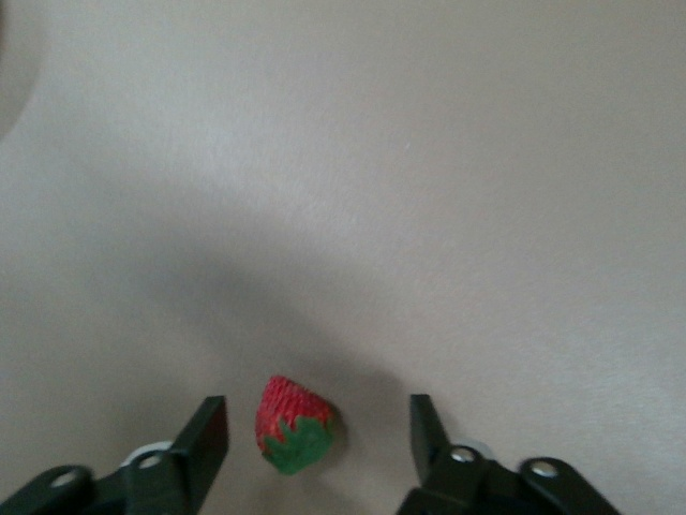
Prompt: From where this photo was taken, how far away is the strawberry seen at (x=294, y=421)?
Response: About 16.0 cm.

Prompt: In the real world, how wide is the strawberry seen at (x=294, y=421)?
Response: The strawberry seen at (x=294, y=421): about 3.2 cm.

